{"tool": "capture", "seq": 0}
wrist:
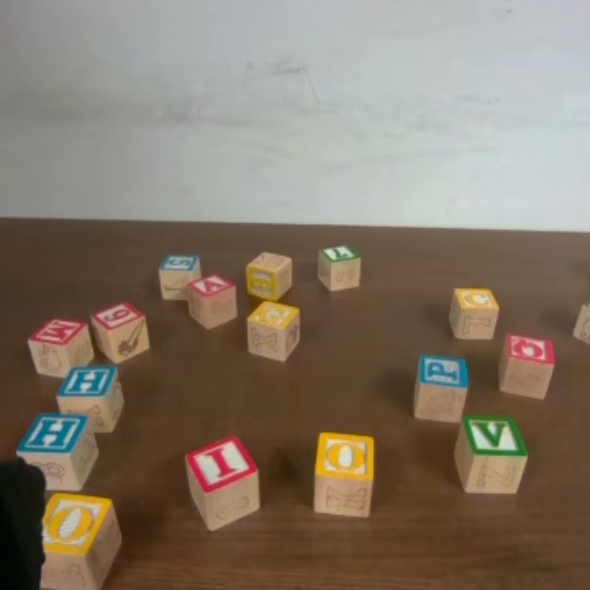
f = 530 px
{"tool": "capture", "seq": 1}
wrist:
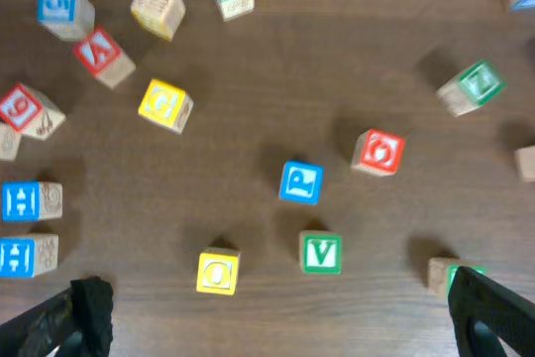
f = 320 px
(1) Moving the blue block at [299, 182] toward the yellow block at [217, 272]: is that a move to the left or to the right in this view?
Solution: left
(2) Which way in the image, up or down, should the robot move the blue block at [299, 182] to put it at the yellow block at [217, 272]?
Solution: down
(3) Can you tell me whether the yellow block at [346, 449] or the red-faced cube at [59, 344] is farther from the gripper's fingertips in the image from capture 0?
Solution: the red-faced cube
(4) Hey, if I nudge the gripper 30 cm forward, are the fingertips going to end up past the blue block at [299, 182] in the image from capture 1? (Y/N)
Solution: Y
